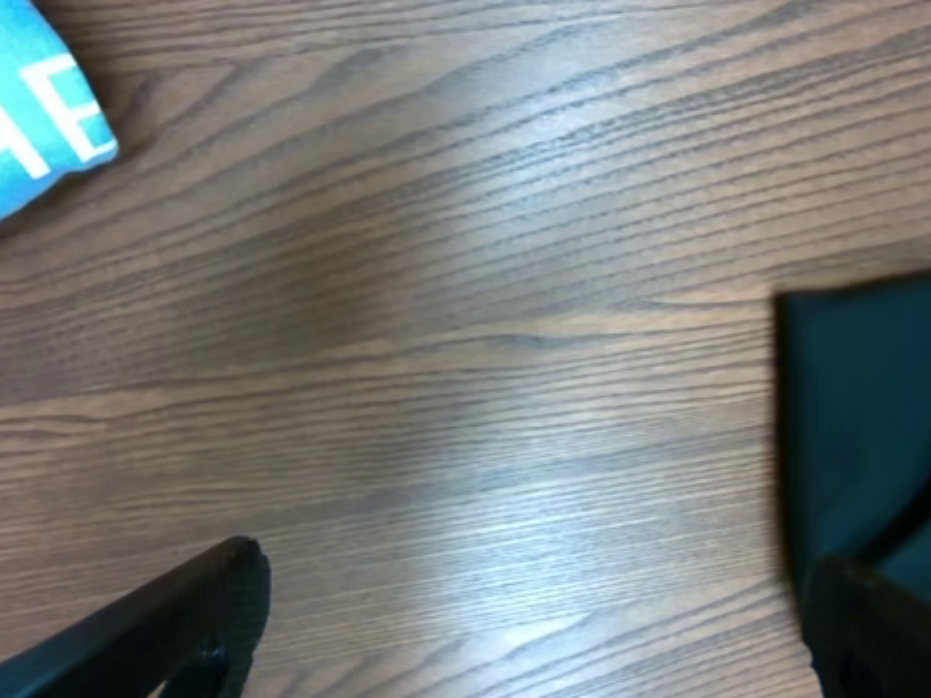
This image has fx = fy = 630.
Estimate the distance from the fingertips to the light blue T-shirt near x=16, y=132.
20.7 cm.
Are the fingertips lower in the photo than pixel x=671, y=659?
No.
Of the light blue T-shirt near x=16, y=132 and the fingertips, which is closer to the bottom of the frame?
The fingertips.
